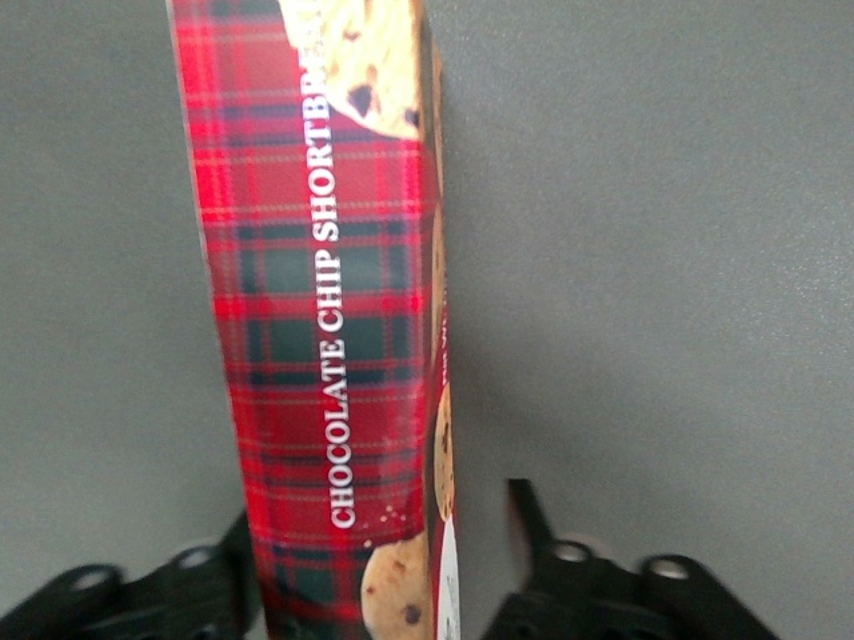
Operator: Locate the box and estimate the distance from the camera (meters). If something is missing from the image, reply null.
Robot: (327, 307), 0.09 m
